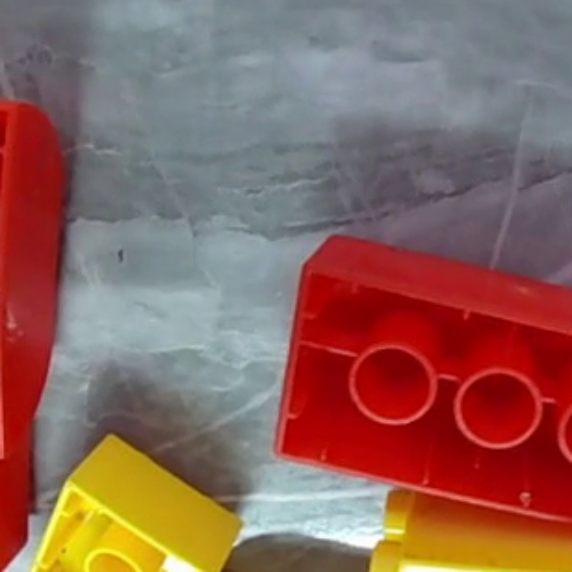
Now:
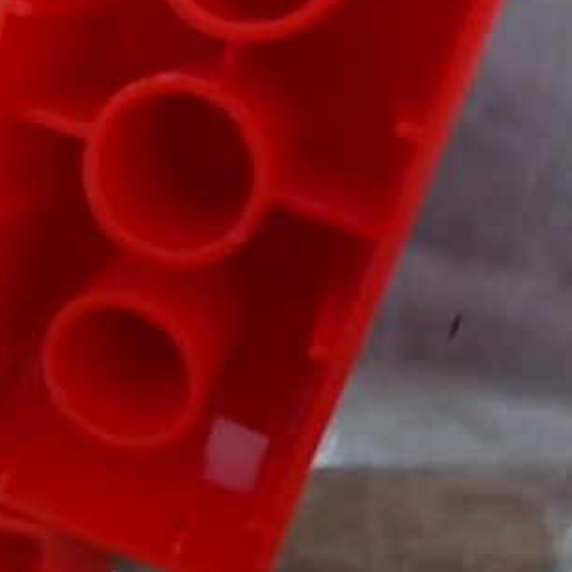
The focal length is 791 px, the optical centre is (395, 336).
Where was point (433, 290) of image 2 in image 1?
[106, 244]
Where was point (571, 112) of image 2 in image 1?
[133, 132]
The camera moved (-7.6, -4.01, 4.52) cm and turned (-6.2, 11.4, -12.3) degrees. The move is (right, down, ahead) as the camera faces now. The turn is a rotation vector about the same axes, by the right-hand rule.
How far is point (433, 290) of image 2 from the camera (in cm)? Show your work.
Match in image 1: (106, 244)
Lens distortion: too large to triangulate
Depth by eye ≈ 7.6 cm
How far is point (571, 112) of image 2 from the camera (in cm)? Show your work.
Match in image 1: (133, 132)
Lens distortion: too large to triangulate
Depth by eye ≈ 6.9 cm
